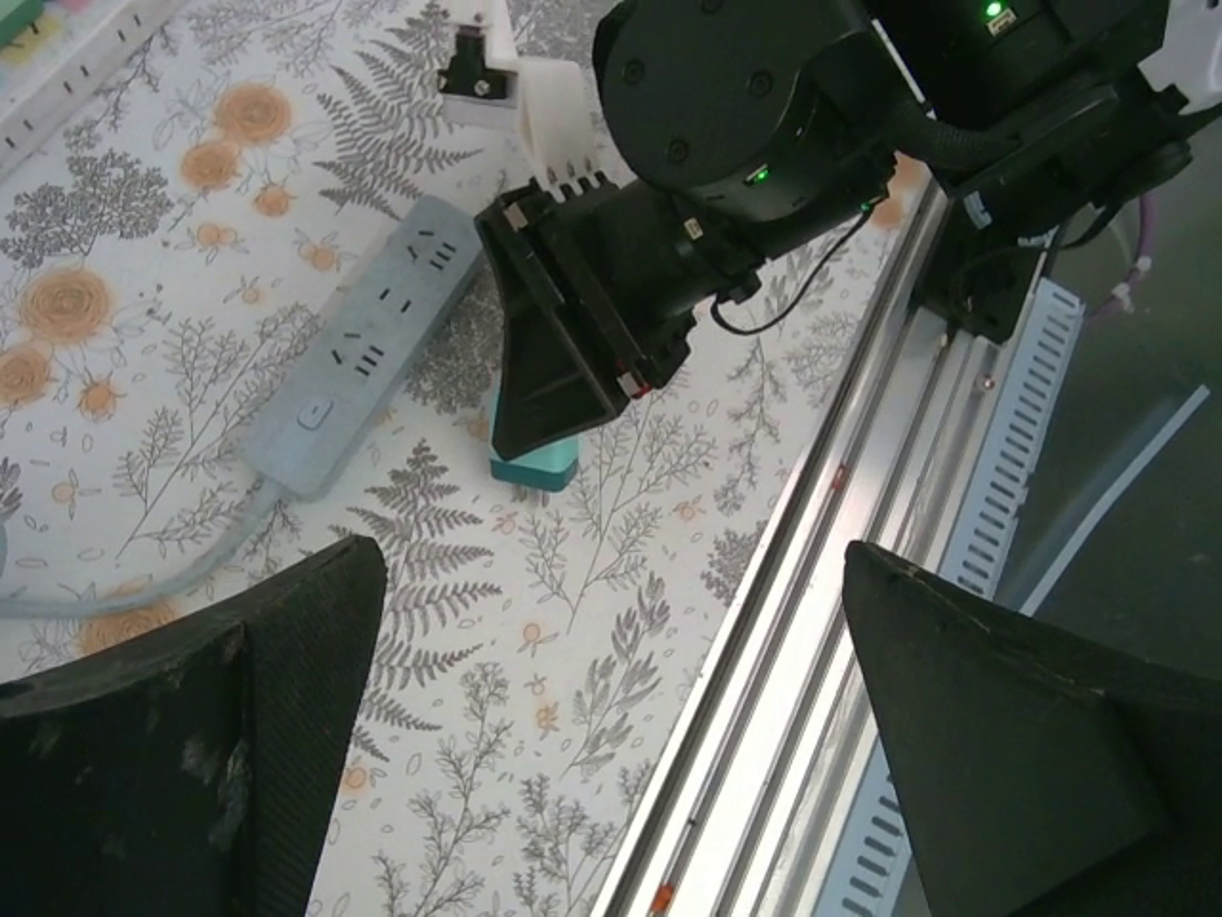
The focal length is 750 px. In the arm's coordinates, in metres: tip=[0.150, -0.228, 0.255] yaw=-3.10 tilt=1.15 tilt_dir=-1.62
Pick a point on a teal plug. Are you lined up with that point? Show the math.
Teal plug: pixel (545, 469)
Going straight down, the gripper lands at: (525, 626)
Error right in the picture ≈ 0.006 m
Error up in the picture ≈ 0.076 m
Picture right, in the arm's axes = (cos(yaw), sin(yaw)) = (cos(-3.10), sin(-3.10)) = (-0.999, -0.042)
Picture up, in the arm's axes = (-sin(yaw), cos(yaw)) = (0.042, -0.999)
Move = error right × picture right + error up × picture up = 0.006 × (-0.999, -0.042) + 0.076 × (0.042, -0.999) = (-0.003, -0.076) m
New position = tip + move = (0.150, -0.228) + (-0.003, -0.076) = (0.147, -0.304) m
Distance to move = √((-0.003)² + (-0.076)²) = 0.076 m
Lined up (within 0.02 m)? 0.076 ≥ 0.02, so no
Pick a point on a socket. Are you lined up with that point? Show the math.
Socket: pixel (308, 430)
Going straight down, the gripper lands at: (525, 626)
Error right in the picture ≈ -0.109 m
Error up in the picture ≈ 0.089 m
Picture right, in the arm's axes = (cos(yaw), sin(yaw)) = (cos(-3.10), sin(-3.10)) = (-0.999, -0.042)
Picture up, in the arm's axes = (-sin(yaw), cos(yaw)) = (0.042, -0.999)
Move = error right × picture right + error up × picture up = -0.109 × (-0.999, -0.042) + 0.089 × (0.042, -0.999) = (0.113, -0.084) m
New position = tip + move = (0.150, -0.228) + (0.113, -0.084) = (0.263, -0.312) m
Distance to move = √(0.113² + (-0.084)²) = 0.141 m
Lined up (within 0.02 m)? 0.141 ≥ 0.02, so no
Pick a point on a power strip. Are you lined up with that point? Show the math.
Power strip: pixel (90, 42)
Going straight down, the gripper lands at: (525, 626)
Error right in the picture ≈ -0.243 m
Error up in the picture ≈ 0.298 m
Picture right, in the arm's axes = (cos(yaw), sin(yaw)) = (cos(-3.10), sin(-3.10)) = (-0.999, -0.042)
Picture up, in the arm's axes = (-sin(yaw), cos(yaw)) = (0.042, -0.999)
Move = error right × picture right + error up × picture up = -0.243 × (-0.999, -0.042) + 0.298 × (0.042, -0.999) = (0.255, -0.287) m
New position = tip + move = (0.150, -0.228) + (0.255, -0.287) = (0.405, -0.515) m
Distance to move = √(0.255² + (-0.287)²) = 0.384 m
Lined up (within 0.02 m)? 0.384 ≥ 0.02, so no
